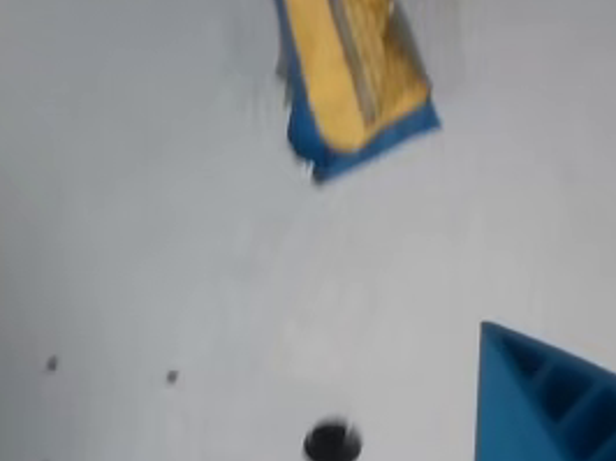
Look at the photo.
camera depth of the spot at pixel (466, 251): 41.2 cm.
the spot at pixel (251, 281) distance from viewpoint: 41.1 cm.
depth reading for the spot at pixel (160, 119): 39.1 cm.
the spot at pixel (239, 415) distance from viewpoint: 42.6 cm.
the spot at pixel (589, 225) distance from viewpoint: 41.2 cm.
